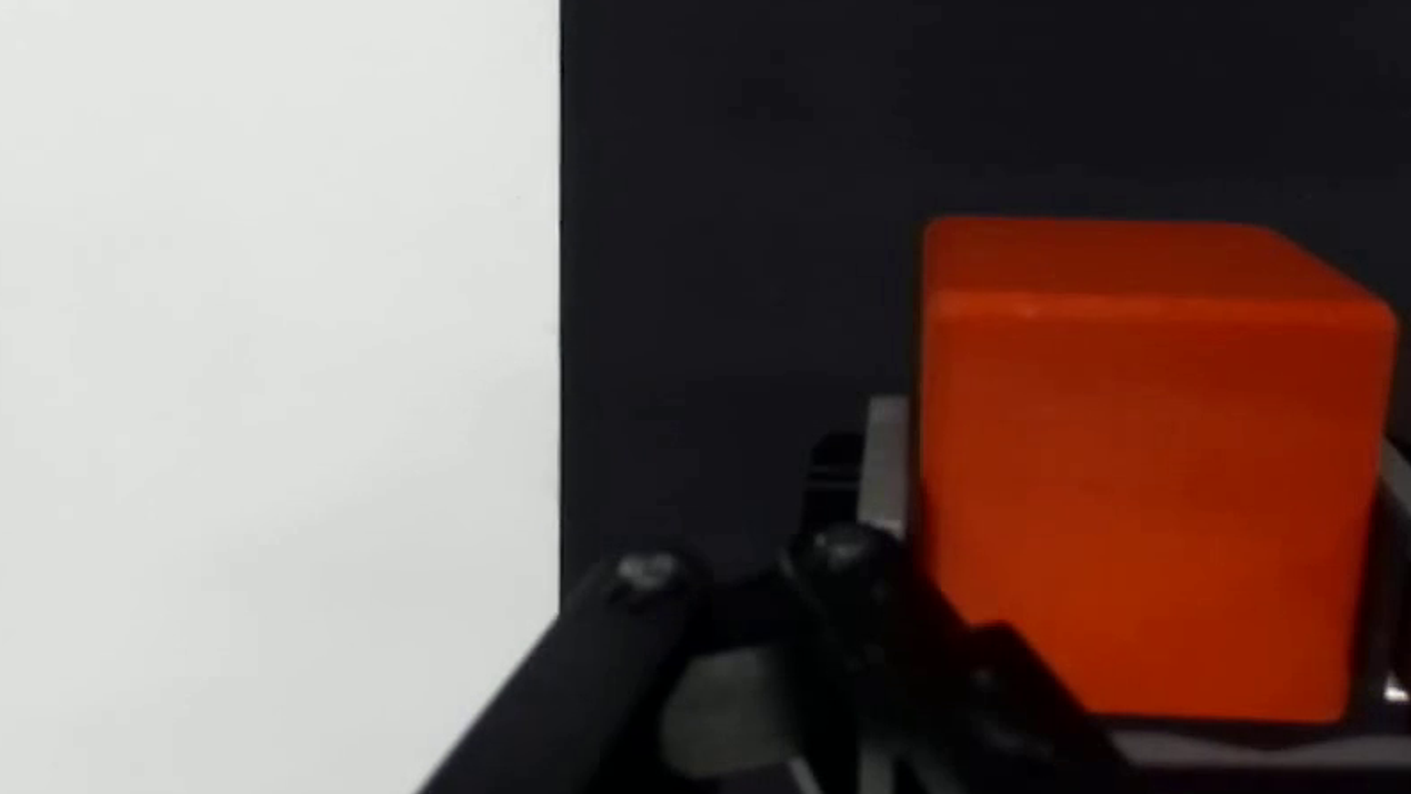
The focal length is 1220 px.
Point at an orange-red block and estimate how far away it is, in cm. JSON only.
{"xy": [1157, 353], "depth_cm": 13.9}
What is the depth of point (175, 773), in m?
0.257
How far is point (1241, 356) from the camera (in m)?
0.139
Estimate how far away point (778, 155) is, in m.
0.231
